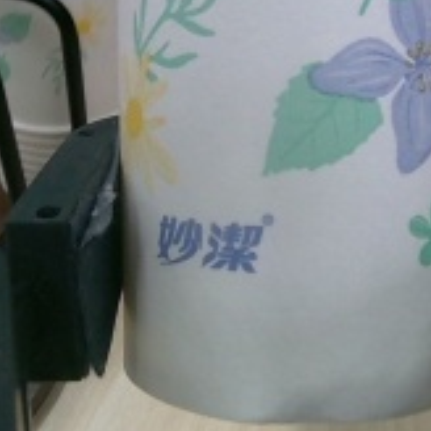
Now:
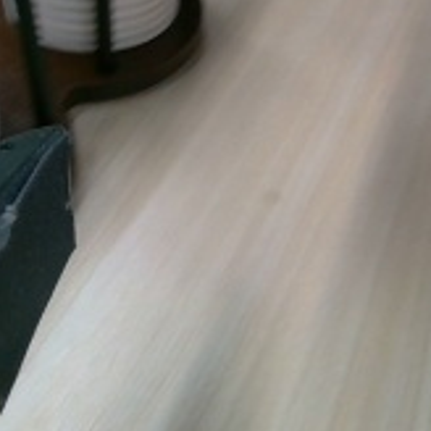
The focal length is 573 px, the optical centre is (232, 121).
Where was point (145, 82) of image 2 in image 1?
hidden
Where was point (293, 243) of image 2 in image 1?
hidden
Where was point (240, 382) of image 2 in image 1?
out of view
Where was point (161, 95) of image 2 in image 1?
hidden
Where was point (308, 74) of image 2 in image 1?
hidden
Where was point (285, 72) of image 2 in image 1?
hidden
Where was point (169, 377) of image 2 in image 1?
out of view
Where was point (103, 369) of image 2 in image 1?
out of view
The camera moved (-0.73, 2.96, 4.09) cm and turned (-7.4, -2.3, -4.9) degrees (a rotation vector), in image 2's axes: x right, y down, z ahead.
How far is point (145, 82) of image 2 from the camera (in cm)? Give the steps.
Same point in image 1: hidden, so can't triangulate
Depth by eye ≈ 23.2 cm
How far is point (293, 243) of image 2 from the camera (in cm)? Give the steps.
Same point in image 1: hidden, so can't triangulate
Depth by eye ≈ 19.5 cm
